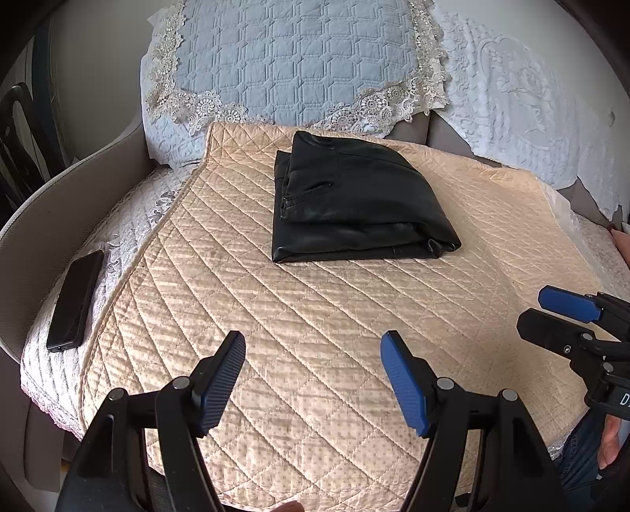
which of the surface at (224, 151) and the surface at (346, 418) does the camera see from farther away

The surface at (224, 151)

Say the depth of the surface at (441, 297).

0.221 m

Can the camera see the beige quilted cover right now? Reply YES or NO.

YES

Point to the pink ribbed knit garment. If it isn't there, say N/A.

N/A

